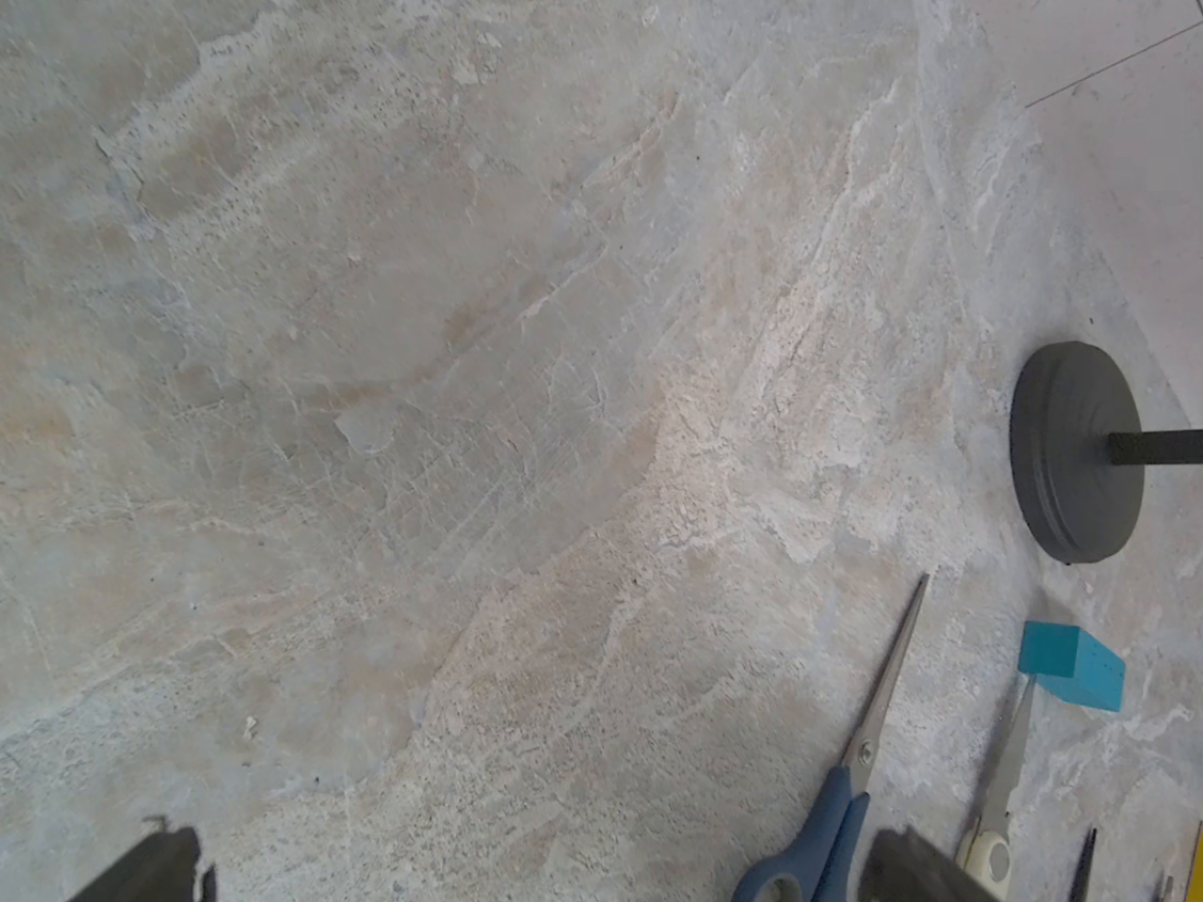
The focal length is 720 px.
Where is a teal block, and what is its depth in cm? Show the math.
Pixel: (1069, 659)
Opposite edges: (1020, 654), (1124, 674)
Apparent size = sqrt((1124 - 1020)^2 + (674 - 654)^2) = 106 px
True size: about 5.2 cm
Depth = focal length * true size / apparent size = 720 * 5.2 / 106 = 35.3 cm
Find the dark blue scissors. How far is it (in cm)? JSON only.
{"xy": [805, 872], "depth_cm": 26.3}
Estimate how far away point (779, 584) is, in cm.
27.8
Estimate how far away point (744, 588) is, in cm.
26.8
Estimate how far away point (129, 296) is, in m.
0.17
